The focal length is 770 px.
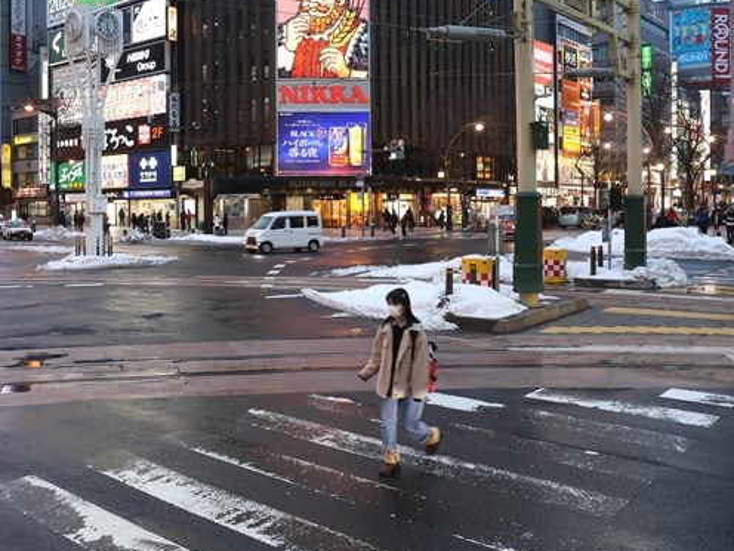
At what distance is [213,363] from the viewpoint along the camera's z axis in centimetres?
1047

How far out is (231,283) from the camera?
21202 millimetres

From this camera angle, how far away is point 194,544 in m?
4.67

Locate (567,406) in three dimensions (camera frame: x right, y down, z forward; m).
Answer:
(2.10, 1.38, 8.41)

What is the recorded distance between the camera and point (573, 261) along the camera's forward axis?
2840 cm

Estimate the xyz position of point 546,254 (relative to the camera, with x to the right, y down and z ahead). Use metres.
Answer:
(4.87, -0.60, 21.44)

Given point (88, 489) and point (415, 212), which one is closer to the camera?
point (88, 489)

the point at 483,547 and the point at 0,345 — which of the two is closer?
the point at 483,547

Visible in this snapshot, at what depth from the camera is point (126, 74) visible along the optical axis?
72.5 metres

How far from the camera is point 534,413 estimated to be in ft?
26.5

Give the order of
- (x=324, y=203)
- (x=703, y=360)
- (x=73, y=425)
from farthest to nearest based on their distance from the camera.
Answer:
(x=324, y=203)
(x=703, y=360)
(x=73, y=425)

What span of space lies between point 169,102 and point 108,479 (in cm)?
6672

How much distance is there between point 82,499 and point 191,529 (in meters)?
1.01

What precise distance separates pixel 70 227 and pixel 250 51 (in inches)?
941

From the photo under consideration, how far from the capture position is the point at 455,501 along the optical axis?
5.58m

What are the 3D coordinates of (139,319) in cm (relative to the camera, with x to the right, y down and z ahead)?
(-438, 84, 1446)

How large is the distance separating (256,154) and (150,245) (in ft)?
72.1

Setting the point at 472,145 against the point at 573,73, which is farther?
the point at 472,145

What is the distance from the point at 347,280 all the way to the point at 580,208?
56.9m

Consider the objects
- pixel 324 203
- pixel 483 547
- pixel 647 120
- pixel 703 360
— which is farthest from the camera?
pixel 324 203

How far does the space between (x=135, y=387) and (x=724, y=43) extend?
152 feet

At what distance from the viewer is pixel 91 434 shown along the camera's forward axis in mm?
6994

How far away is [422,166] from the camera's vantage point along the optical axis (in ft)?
231
